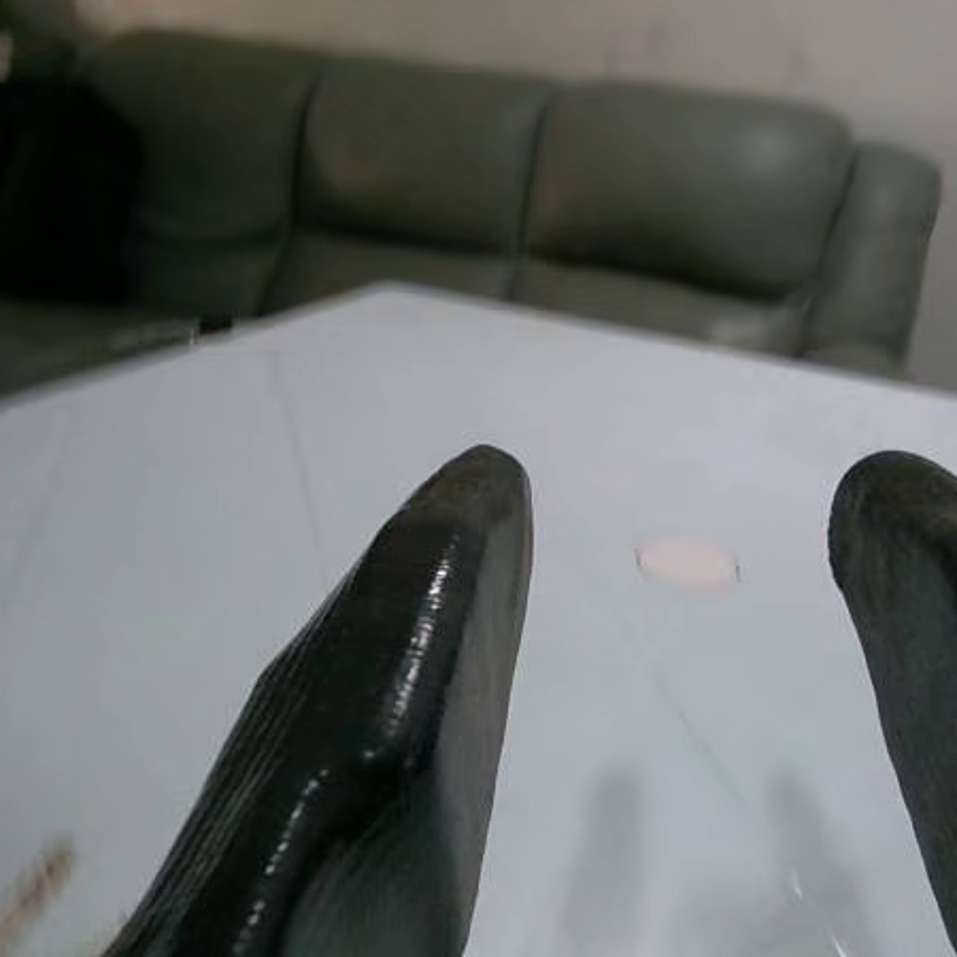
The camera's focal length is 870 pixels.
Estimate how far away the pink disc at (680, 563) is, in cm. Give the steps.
Real size: about 4.9 cm
Edges: (633, 557), (739, 571)
Size in pixels = sqrt((739 - 633)^2 + (571 - 557)^2) = 107 px
Distance = focal length * real size / size in pixels = 870 * 4.9 / 107 = 39.8 cm
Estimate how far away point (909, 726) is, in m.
0.079
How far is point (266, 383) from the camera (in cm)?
55.7
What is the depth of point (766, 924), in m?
0.223
